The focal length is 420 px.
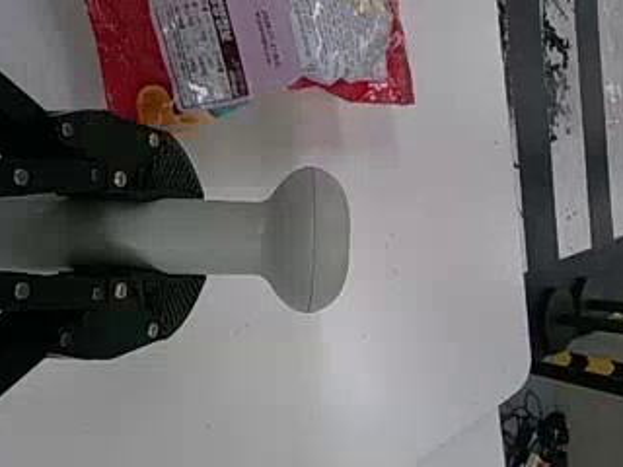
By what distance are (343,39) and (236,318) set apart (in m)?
0.209

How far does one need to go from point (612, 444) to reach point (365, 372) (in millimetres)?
2191

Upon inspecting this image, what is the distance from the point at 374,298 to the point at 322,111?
0.577 feet

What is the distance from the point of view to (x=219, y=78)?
24.9 cm

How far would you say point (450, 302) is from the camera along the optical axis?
1.497ft

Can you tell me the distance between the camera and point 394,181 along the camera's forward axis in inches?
16.14

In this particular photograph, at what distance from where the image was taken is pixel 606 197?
2489mm

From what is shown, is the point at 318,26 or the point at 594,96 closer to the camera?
the point at 318,26

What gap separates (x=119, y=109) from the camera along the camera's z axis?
0.254m

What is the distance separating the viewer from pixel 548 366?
4.378ft

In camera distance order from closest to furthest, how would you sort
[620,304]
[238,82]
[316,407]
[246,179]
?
[238,82], [246,179], [316,407], [620,304]

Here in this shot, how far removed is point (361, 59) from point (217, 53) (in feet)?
0.334

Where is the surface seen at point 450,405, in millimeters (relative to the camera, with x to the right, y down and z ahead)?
(153, 189, 454)

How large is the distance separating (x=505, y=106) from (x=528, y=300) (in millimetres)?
1709

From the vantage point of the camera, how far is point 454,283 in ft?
1.507

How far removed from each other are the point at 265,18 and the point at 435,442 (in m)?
0.428

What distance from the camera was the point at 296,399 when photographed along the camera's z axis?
0.345 m

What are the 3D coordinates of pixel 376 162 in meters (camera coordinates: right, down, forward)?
(0.062, -0.067, 0.397)

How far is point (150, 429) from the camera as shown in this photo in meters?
0.283

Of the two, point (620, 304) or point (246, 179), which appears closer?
point (246, 179)

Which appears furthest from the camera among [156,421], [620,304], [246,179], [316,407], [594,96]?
[594,96]

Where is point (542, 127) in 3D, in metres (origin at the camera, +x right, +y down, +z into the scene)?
(1.158, -0.533, 2.042)

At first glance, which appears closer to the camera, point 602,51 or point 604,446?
point 604,446
